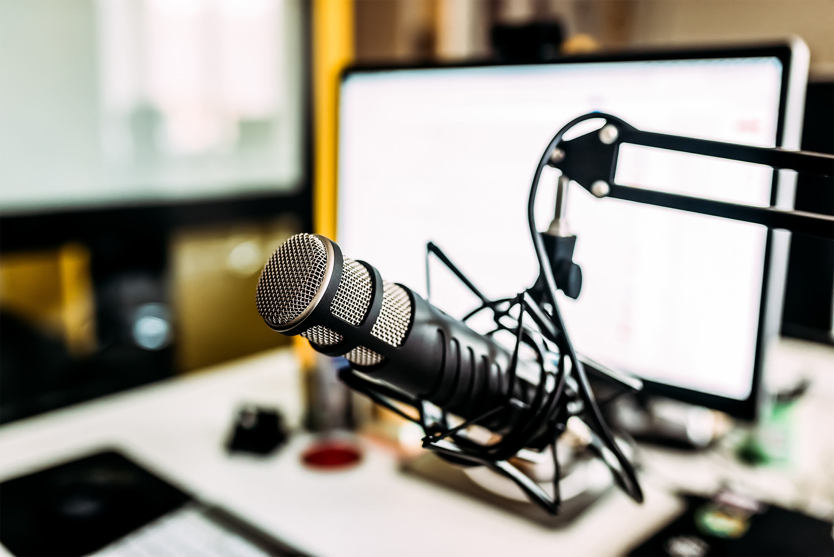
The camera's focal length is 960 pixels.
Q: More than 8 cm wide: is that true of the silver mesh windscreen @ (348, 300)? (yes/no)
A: No.
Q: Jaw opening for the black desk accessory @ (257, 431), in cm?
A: 5.7 cm.
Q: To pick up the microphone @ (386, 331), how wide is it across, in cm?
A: 5.7 cm.
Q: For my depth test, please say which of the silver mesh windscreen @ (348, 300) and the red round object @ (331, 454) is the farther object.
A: The red round object.
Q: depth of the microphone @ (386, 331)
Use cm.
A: 57.3 cm.
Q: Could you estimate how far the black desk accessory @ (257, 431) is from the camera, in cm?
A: 91.4 cm.
